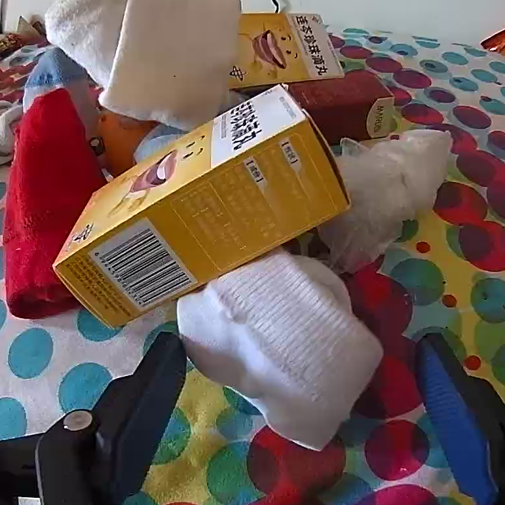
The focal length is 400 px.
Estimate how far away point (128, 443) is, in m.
0.07
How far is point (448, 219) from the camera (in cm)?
18.9
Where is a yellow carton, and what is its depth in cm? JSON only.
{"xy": [252, 178], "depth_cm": 9.9}
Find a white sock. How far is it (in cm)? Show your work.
Pixel: (274, 329)
Edge pixels: (214, 280), (359, 396)
Size in pixels = sqrt((359 - 214)^2 + (396 - 280)^2) = 186 px
Actual size ≈ 5.2 cm
Depth = focal length * actual size / size in pixels = 400 * 5.2 / 186 = 11.2 cm
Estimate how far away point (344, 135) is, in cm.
21.9
